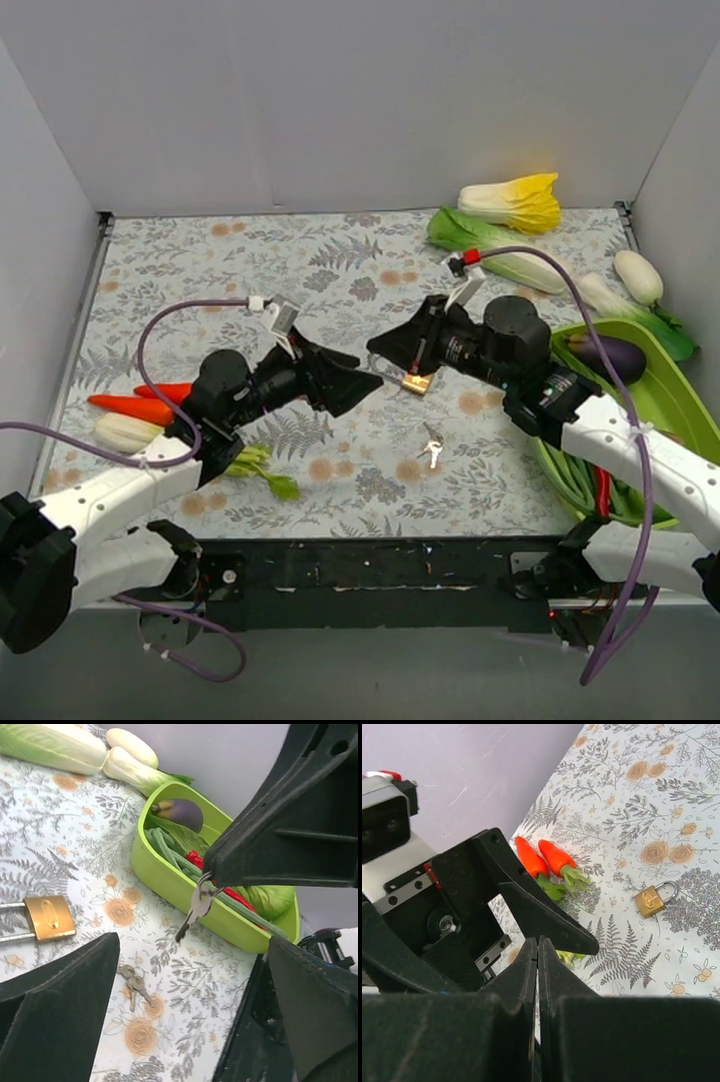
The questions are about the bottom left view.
For the fingers to line up with the small silver key at (200, 903), the hand should shift 0.003 meters to the right.
For alignment with the long silver shackle at (15, 906), the direction of travel is left.
In the gripper's forward direction, the gap from the tips to the long silver shackle at (15, 906) measures 0.127 meters.
